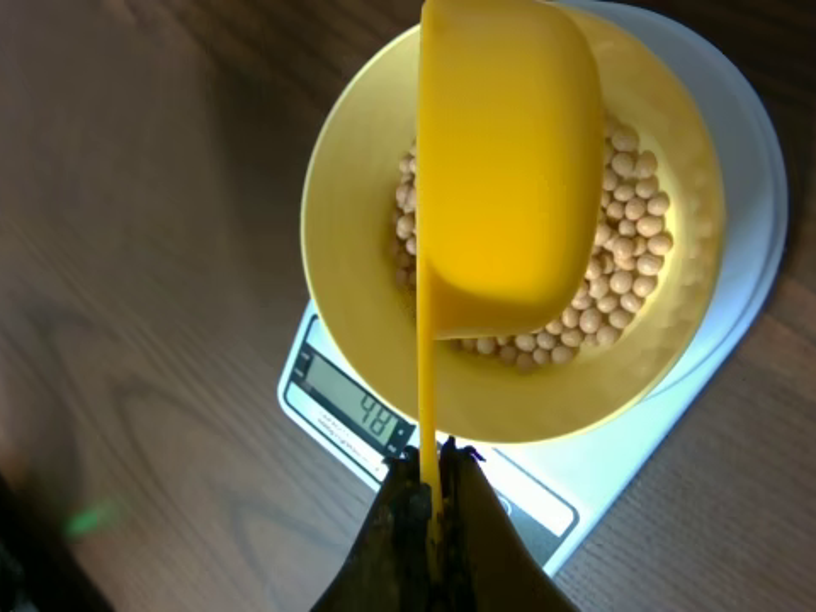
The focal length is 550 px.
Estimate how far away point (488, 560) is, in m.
0.063
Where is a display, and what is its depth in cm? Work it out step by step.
Pixel: (327, 379)
Endpoints: (309, 366), (392, 434)
Size in the image = √((392 − 309)² + (434 − 366)²) = 107 px
Real size ≈ 5.2 cm
Distance = focal length × real size ÷ size in the image = 550 × 5.2 ÷ 107 = 26.7 cm
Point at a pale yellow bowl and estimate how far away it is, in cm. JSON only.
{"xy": [509, 407], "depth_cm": 16.7}
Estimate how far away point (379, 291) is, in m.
0.189
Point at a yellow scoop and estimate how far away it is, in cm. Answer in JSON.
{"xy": [512, 111], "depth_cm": 7.9}
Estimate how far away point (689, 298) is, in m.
0.136
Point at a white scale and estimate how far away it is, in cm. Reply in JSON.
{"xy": [561, 478], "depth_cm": 20.9}
